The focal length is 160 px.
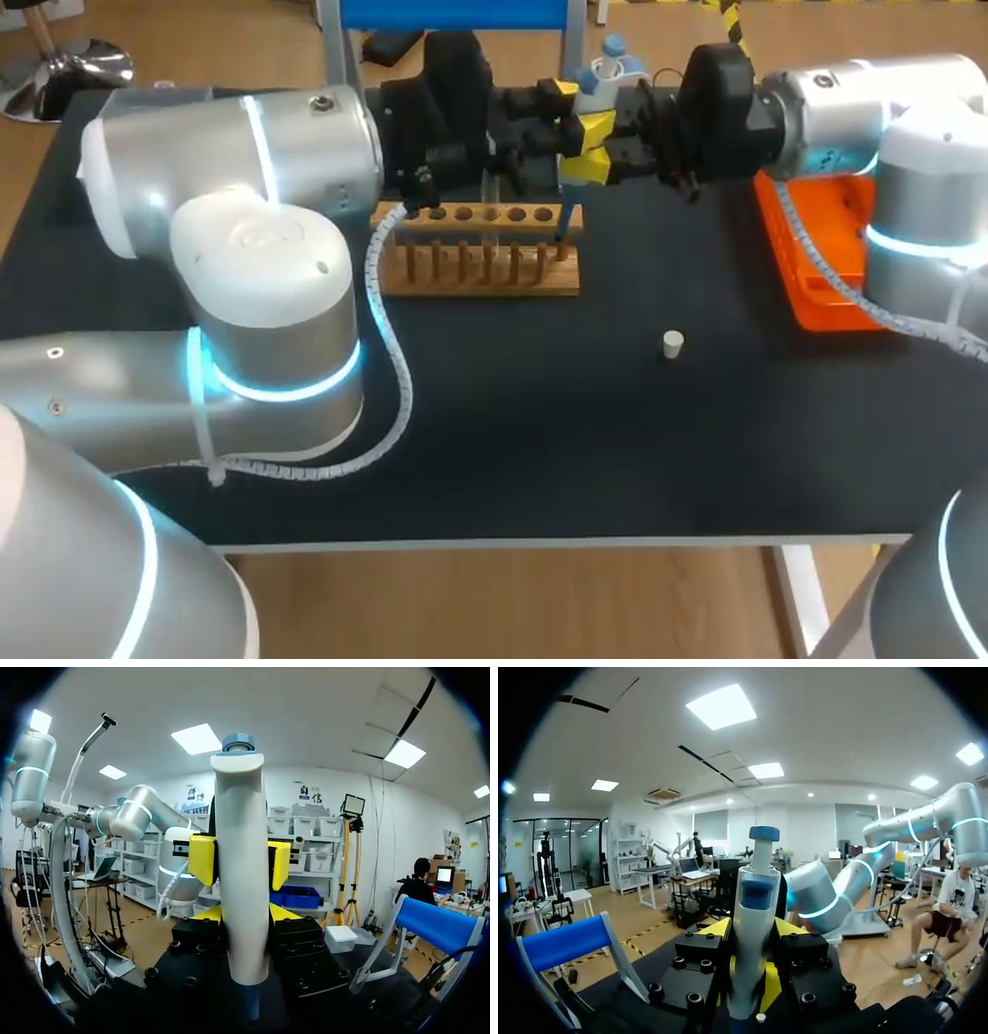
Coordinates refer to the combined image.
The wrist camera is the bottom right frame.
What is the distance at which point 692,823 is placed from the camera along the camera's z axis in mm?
6441

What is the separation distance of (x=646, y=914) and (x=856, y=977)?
10.467 ft

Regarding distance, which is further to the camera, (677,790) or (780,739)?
(677,790)

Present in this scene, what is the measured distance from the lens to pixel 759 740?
182.7 centimetres

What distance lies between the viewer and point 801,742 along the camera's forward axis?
1794mm

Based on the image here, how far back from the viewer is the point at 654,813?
466.6 centimetres

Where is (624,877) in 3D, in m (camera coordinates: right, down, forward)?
(-3.411, 0.519, 3.380)

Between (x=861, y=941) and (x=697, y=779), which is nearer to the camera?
(x=861, y=941)

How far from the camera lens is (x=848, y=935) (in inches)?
65.43

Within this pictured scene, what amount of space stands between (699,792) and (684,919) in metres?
3.247

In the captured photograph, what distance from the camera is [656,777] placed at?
257.4 cm

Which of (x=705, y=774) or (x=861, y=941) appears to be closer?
(x=861, y=941)

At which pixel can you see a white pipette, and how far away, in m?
(754, 928), 0.119 m

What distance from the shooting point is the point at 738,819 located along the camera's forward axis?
560.5 cm

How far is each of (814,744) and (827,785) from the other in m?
1.534

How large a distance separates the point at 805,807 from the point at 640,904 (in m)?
5.250

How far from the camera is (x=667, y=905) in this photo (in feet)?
8.895

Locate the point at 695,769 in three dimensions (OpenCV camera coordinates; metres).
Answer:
(-1.022, -1.670, 2.582)
